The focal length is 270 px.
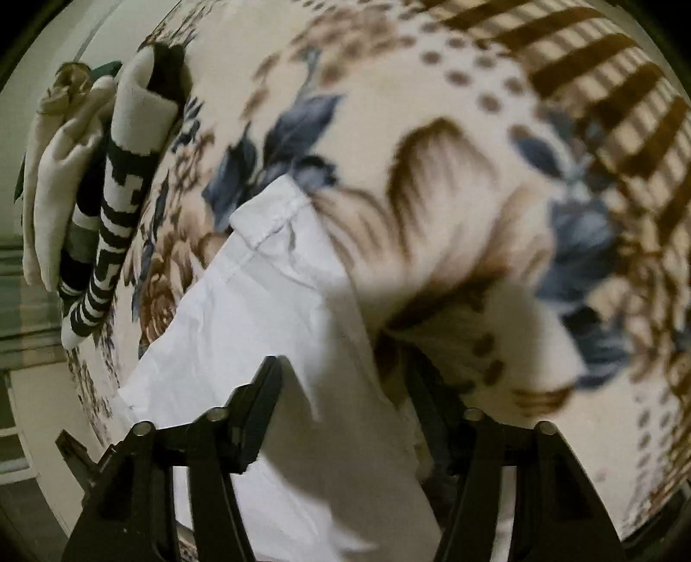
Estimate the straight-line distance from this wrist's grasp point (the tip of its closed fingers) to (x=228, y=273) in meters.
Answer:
0.08

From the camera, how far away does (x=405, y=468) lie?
0.11 m

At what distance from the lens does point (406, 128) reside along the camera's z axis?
0.324 feet

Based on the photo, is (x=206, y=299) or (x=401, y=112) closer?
(x=401, y=112)

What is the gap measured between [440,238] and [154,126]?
25.3cm

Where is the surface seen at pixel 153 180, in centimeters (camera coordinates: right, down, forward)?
(-18.6, -11.0, 19.9)

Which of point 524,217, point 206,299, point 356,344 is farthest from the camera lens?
point 206,299

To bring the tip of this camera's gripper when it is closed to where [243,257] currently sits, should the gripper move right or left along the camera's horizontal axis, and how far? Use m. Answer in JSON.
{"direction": "left", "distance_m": 0.052}

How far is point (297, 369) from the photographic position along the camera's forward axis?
0.12 m

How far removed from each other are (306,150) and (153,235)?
173mm

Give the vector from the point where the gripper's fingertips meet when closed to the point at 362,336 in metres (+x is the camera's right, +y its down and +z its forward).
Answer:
(0.009, -0.017, -0.018)

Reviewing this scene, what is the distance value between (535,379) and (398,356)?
0.06m

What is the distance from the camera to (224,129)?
0.14 meters

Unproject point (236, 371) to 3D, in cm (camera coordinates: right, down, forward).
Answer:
(-6.1, 4.7, 14.3)

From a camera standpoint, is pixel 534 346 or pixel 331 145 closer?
pixel 534 346

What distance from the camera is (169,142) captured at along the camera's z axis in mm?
185

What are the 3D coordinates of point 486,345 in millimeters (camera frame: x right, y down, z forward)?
(59, 22, 93)

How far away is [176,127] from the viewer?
179 mm

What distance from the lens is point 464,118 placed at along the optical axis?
88mm

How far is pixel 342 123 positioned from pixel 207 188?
99 mm

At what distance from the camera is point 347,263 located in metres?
0.12

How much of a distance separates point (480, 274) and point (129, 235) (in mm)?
323

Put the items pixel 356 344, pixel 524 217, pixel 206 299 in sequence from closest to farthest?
pixel 524 217 → pixel 356 344 → pixel 206 299

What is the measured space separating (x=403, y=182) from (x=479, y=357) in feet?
0.26

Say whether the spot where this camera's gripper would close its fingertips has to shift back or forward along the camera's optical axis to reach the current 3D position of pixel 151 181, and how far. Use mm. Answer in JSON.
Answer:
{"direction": "forward", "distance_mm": 71}

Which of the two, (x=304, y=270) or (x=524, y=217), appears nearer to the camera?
(x=524, y=217)

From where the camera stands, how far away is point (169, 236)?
0.580ft
